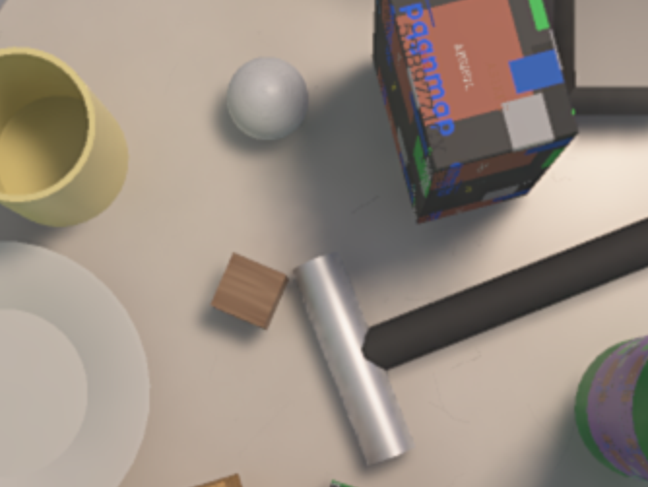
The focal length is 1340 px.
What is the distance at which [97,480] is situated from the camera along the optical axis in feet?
2.29

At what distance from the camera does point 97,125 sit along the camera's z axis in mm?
647

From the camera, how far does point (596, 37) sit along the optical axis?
666mm

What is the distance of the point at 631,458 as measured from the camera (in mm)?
594

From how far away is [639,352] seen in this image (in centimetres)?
59.8

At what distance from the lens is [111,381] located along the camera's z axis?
27.86 inches
